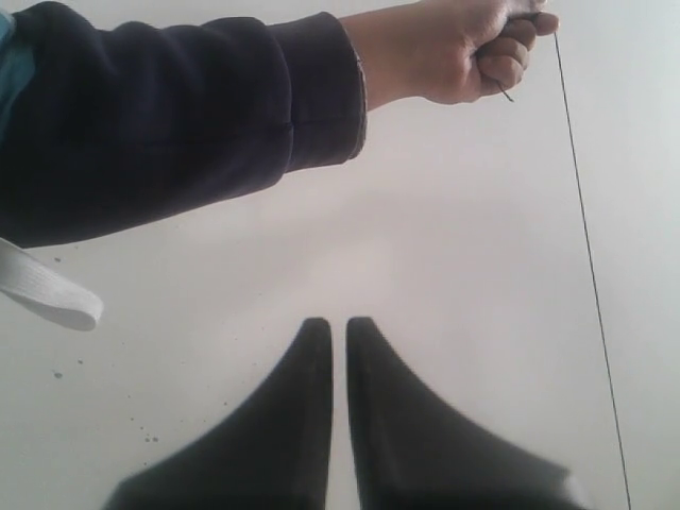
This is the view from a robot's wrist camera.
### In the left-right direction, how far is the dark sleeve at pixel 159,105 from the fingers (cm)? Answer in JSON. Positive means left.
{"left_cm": 6.4}

